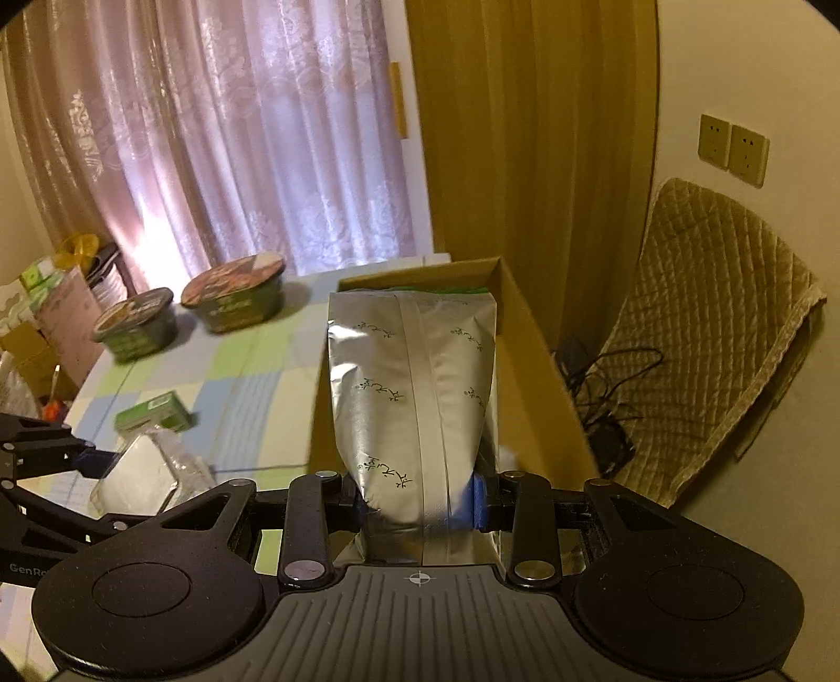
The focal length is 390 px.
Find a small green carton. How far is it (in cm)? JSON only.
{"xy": [164, 411], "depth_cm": 46.9}
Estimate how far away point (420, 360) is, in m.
0.114
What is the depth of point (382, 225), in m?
1.590
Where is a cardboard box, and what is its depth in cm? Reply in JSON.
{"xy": [541, 427], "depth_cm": 40.0}
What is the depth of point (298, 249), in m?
1.642
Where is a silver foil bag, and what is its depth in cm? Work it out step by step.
Position in the image: (398, 439)
Endpoints: (334, 425), (482, 429)
Size in pixels = √((482 − 334)² + (429 − 425)²) = 148 px
Actual size ≈ 4.3 cm
Depth = focal length × actual size ÷ size in pixels = 390 × 4.3 ÷ 148 = 11.3 cm
